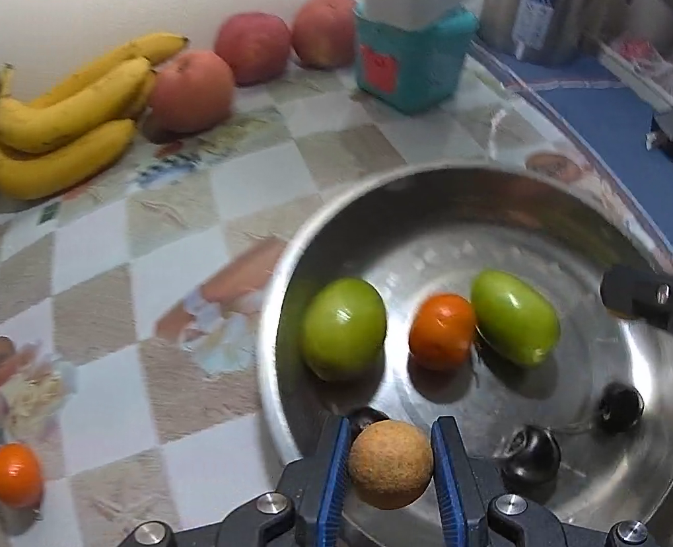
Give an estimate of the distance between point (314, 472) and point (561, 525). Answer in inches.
2.2 inches
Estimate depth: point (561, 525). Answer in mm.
56 millimeters
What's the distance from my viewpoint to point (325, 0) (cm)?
32.8 centimeters
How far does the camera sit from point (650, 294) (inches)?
4.1 inches
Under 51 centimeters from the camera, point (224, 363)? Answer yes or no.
yes
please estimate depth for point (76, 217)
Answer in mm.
270 millimeters
